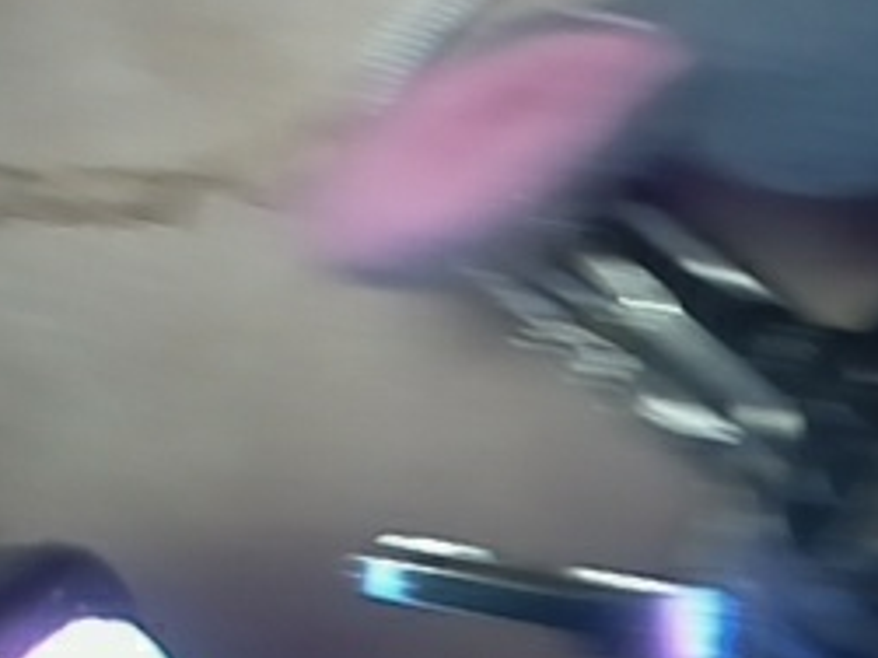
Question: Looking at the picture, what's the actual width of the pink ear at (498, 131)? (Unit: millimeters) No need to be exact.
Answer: 11 millimetres.

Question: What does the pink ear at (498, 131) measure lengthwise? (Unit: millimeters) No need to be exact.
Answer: 25 millimetres.

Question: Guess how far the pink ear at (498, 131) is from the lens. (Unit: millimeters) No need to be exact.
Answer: 71 millimetres.

